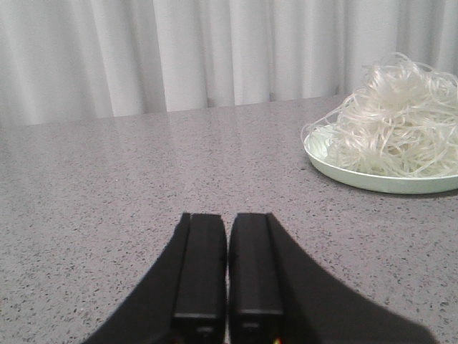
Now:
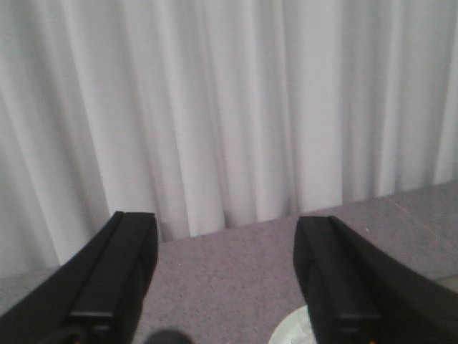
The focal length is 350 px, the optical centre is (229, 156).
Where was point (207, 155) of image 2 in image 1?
[258, 15]
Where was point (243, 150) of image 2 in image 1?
[294, 17]
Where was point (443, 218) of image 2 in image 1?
out of view
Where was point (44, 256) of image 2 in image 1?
[97, 114]
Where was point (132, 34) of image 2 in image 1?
out of view
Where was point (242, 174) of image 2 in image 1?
[291, 45]
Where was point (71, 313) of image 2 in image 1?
on the gripper
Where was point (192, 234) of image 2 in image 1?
[236, 104]
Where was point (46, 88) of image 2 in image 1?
out of view
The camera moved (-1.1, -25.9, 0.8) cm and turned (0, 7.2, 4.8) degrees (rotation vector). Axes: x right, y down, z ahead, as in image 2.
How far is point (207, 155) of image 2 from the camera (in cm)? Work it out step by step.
In image 1: (258, 15)
Lens distortion: small
Corrected for the turn = (258, 15) rotated by (0, -7.2, -4.8) degrees = (202, 15)
Disparity in y = 15 - 155 = -140 px
Pixels from centre = 15 - 156 = -141 px
Depth = (focal length · move down - pixels from centre · move ahead) / disparity = (350 · (-25.9) - (-141) · 0.8) / (-140) = (-9065 - (-112.8)) / (-140) = -8952.2 / (-140) = 63.9 cm
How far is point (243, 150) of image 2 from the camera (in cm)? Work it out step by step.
In image 1: (294, 17)
Lens distortion: small
Corrected for the turn = (294, 17) rotated by (0, -7.2, -4.8) degrees = (238, 16)
Disparity in y = 16 - 150 = -134 px
Pixels from centre = 16 - 156 = -140 px
Depth = (focal length · move down - pixels from centre · move ahead) / disparity = (350 · (-25.9) - (-140) · 0.8) / (-134) = (-9065 - (-112)) / (-134) = -8953 / (-134) = 66.8 cm
